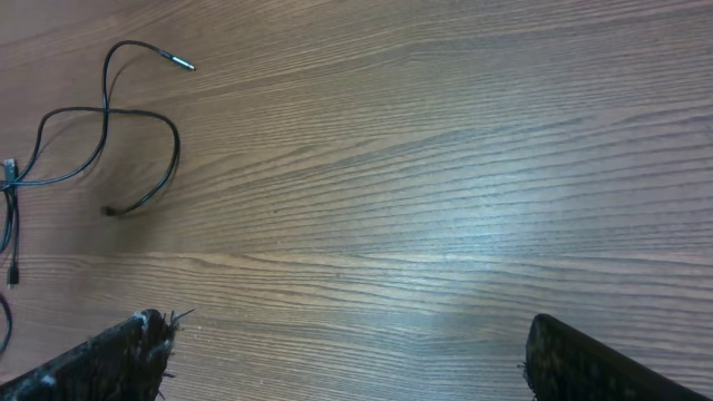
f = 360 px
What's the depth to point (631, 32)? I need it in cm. About 31.4 cm.
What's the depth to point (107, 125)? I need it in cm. About 52.3 cm.
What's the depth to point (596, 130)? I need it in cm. About 31.0 cm.
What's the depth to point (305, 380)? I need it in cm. About 36.0 cm.
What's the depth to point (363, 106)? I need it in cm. About 38.9 cm.
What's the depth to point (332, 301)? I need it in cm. About 36.5 cm.
